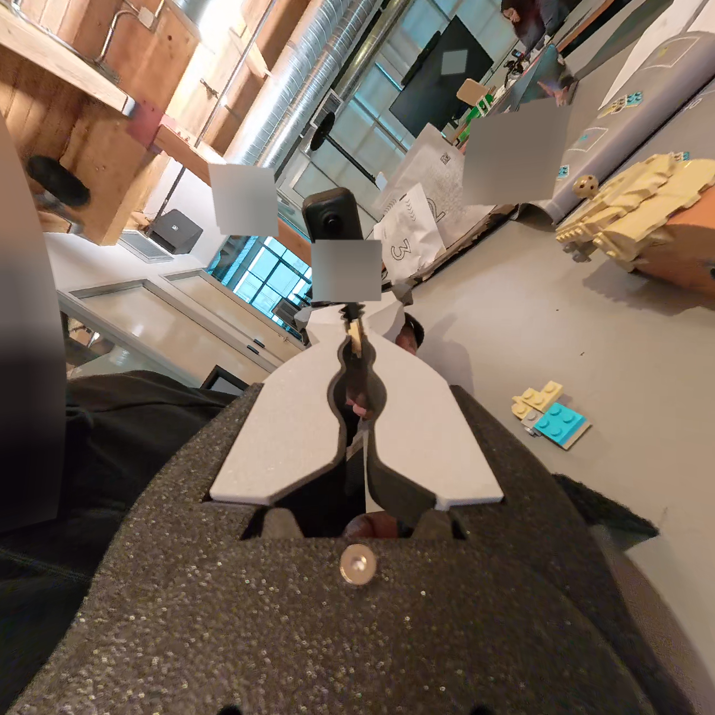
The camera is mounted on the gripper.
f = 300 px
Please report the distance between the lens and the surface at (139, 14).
7.4 feet
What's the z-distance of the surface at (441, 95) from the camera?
15.1 feet
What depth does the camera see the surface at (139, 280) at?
9.9 feet
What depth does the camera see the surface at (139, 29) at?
7.8 feet
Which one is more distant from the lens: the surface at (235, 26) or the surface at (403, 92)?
the surface at (403, 92)
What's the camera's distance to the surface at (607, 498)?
0.4 feet
